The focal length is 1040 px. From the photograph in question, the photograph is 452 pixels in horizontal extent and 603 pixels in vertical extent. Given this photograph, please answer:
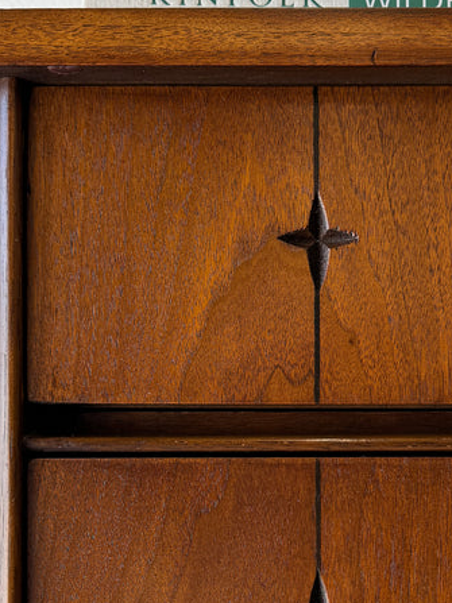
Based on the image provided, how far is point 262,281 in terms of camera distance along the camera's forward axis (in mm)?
575

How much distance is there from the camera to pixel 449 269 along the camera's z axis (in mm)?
567

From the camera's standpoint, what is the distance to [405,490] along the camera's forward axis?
545mm

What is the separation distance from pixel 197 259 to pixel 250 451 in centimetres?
11

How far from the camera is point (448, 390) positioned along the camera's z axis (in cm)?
56

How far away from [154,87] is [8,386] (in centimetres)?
18

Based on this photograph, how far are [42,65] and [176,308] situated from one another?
0.14 m

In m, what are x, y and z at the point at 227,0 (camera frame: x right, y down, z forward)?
(0.00, -0.18, 0.66)

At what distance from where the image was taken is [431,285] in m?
0.57

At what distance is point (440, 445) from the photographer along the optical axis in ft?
1.78

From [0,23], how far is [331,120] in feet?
0.59

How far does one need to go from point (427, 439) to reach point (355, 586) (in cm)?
9

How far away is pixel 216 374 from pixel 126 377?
5 centimetres

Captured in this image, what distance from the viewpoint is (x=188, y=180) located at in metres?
0.59

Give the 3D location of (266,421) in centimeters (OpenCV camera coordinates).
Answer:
(2, 7, 58)

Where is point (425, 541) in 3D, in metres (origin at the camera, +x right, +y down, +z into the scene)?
(0.11, 0.13, 0.54)

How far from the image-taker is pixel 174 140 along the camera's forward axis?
60 centimetres

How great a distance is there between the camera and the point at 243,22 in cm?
58
